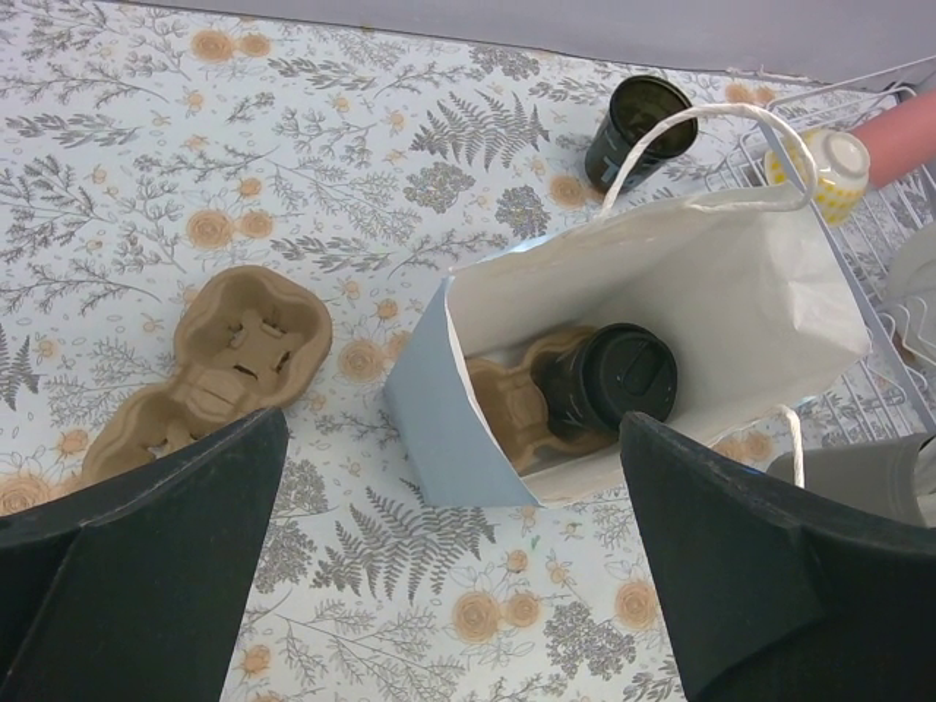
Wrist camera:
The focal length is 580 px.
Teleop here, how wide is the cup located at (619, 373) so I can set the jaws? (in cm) 6.9 cm
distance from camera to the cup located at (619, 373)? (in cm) It's 42.3 cm away.
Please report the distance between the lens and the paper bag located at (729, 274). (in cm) The paper bag located at (729, 274) sits about 36.7 cm away.
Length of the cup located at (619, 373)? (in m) It's about 0.105 m long.
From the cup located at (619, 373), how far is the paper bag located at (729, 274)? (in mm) Close to 102 mm.
